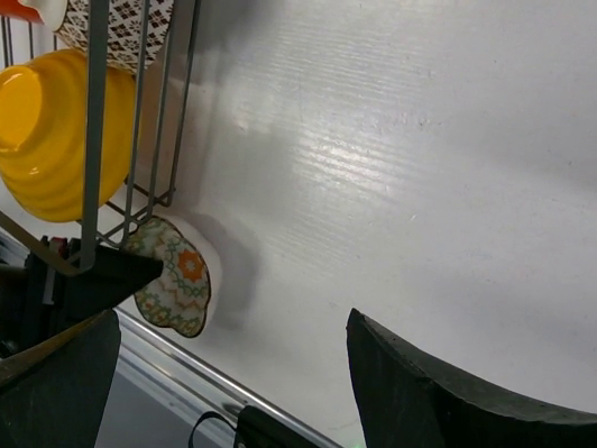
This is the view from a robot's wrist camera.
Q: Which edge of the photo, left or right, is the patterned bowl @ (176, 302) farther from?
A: Right.
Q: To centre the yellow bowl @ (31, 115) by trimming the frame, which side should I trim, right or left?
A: Right.
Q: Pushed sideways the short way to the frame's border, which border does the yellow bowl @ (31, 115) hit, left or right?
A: Left.
